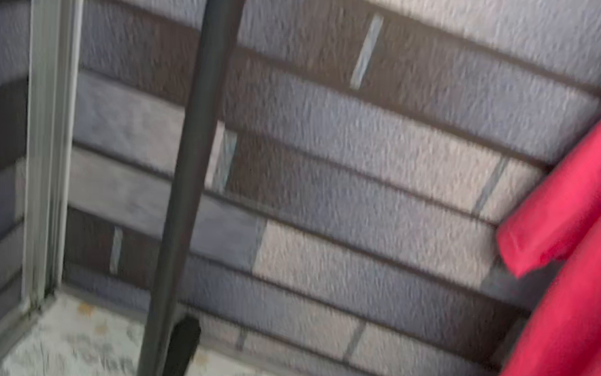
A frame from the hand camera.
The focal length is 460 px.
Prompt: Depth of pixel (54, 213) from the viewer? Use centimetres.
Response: 61.4cm

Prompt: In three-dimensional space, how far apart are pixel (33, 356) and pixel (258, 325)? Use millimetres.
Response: 286mm

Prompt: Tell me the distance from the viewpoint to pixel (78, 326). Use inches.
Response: 23.6in

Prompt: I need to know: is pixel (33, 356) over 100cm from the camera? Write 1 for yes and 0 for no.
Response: 0

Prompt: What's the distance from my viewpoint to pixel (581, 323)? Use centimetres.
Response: 46.1cm

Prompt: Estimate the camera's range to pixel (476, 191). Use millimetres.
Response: 534mm

